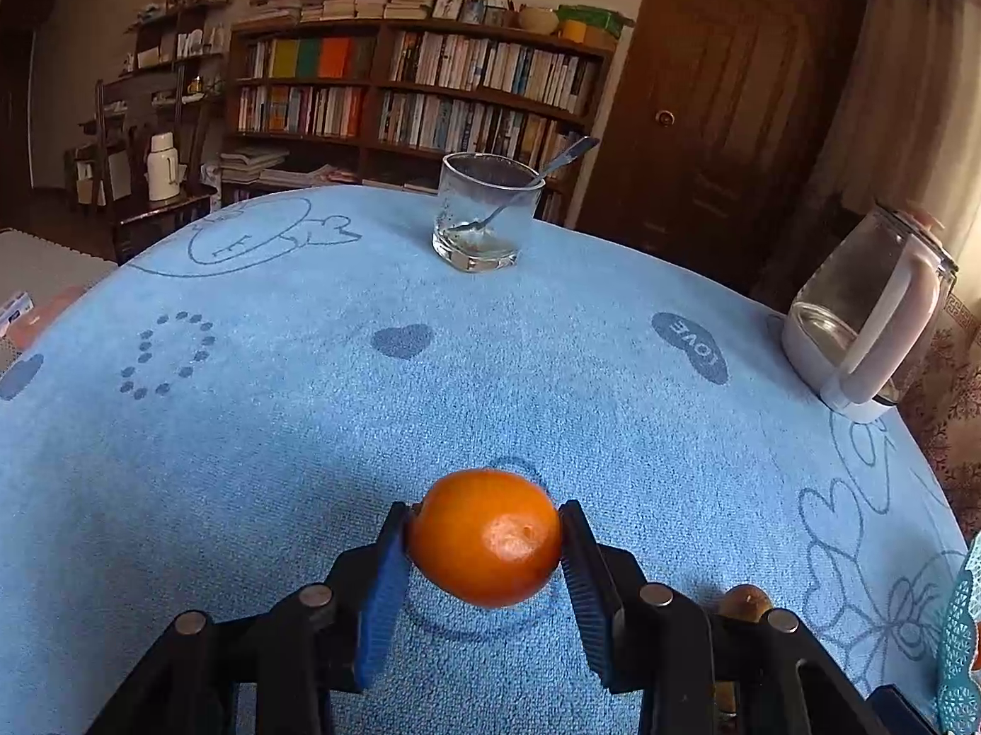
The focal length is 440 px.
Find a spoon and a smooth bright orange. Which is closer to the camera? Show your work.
Spoon: at (586, 143), depth ≈ 22.8 cm
Smooth bright orange: at (483, 535), depth ≈ 9.8 cm
Comparison: 9.8 < 22.8
Answer: smooth bright orange
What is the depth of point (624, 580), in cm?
8.4
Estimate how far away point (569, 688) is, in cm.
12.5
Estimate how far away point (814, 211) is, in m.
1.04
